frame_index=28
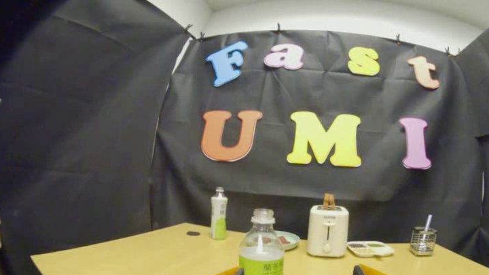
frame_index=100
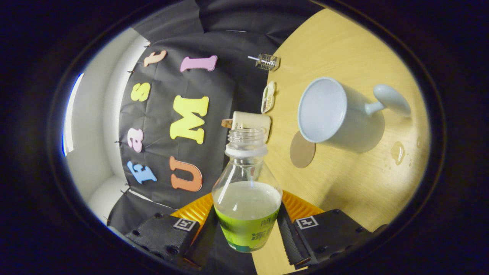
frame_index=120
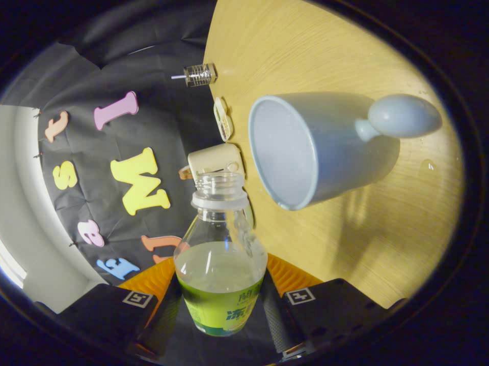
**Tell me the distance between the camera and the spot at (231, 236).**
The spot at (231, 236) appears at a camera distance of 9.4 cm.

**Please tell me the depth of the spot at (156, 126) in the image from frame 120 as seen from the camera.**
Relative to the camera, the spot at (156, 126) in the image from frame 120 sits at a depth of 66.1 cm.

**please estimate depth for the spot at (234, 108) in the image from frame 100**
The distance from the camera to the spot at (234, 108) in the image from frame 100 is 76.1 cm.

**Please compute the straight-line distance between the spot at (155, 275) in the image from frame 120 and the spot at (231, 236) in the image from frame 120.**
The real-world distance between the spot at (155, 275) in the image from frame 120 and the spot at (231, 236) in the image from frame 120 is approximately 6.6 cm.

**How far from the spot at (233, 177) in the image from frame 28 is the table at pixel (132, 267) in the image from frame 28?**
In the real scene, the table at pixel (132, 267) in the image from frame 28 and the spot at (233, 177) in the image from frame 28 are separated by 69.9 cm, point to point.

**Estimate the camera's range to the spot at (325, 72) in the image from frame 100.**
The camera sees the spot at (325, 72) in the image from frame 100 at a depth of 20.5 cm.

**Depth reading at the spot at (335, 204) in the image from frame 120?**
Relative to the camera, the spot at (335, 204) in the image from frame 120 sits at a depth of 19.1 cm.

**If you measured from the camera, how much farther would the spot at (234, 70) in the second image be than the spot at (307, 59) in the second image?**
The spot at (234, 70) in the second image sits deeper in the scene than the spot at (307, 59) in the second image, by 42.1 cm.

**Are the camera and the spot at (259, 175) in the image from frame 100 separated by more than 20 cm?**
no

